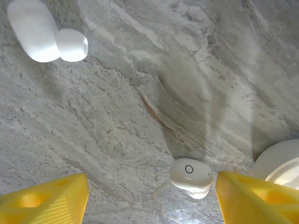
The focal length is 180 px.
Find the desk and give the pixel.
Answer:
(140, 107)

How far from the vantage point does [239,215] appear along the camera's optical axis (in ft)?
0.235

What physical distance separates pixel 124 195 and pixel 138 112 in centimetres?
5.9

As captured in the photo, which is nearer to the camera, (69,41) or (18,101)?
(69,41)

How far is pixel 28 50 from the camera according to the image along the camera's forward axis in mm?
64

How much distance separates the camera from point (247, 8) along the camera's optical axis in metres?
0.066

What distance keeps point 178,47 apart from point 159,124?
37 millimetres

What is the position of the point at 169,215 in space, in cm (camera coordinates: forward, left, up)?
(12.0, -1.3, -6.8)

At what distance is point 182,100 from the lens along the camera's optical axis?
0.084 metres

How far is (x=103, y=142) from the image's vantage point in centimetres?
9.7

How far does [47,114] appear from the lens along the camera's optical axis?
0.300ft

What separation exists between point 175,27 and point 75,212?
0.089 meters

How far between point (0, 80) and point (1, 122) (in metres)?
0.024

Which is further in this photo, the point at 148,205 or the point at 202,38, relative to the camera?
the point at 148,205

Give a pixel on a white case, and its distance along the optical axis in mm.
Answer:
[282, 161], 86 mm

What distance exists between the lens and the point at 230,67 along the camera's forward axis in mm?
76

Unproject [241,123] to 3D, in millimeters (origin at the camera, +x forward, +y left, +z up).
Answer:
(87, -44, -6)

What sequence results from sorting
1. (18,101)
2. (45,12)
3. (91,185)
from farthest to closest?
(91,185), (18,101), (45,12)

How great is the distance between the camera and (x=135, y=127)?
92 mm
